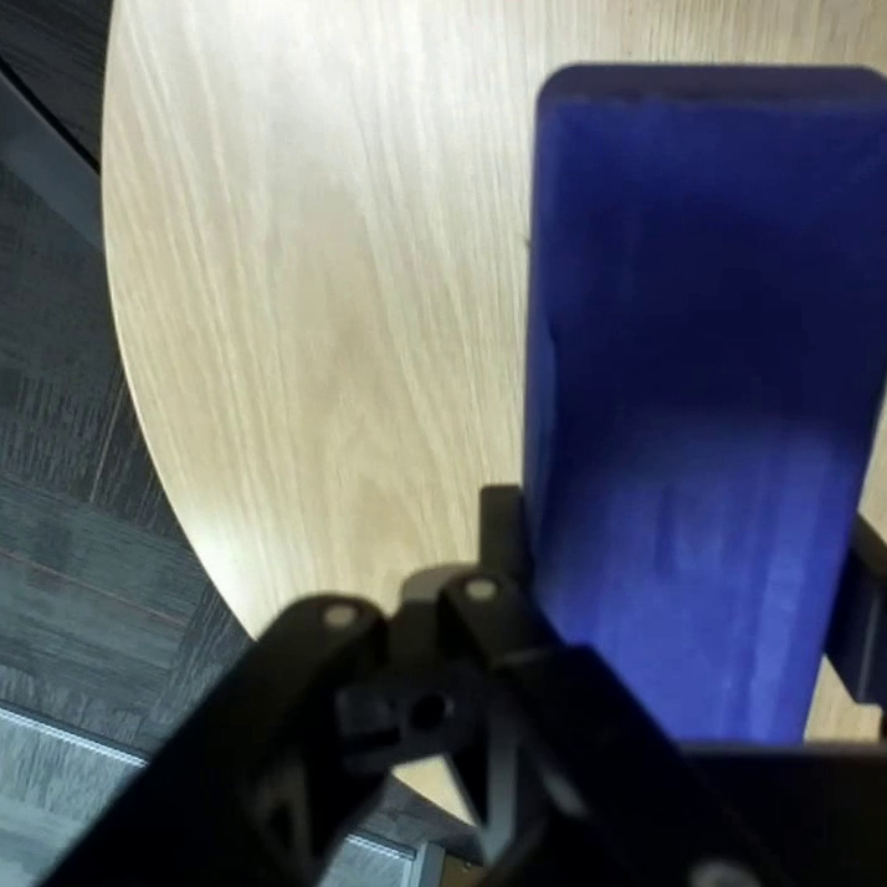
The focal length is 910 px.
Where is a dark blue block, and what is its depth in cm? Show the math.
Position in the image: (732, 304)
Edge pixels: (527, 395), (878, 409)
Apparent size = sqrt((878 - 527)^2 + (409 - 395)^2) = 351 px
Actual size ≈ 4.9 cm
Depth = focal length * actual size / apparent size = 910 * 4.9 / 351 = 12.7 cm
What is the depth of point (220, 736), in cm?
9.5
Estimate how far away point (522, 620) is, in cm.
11.6
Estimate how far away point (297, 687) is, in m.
0.10
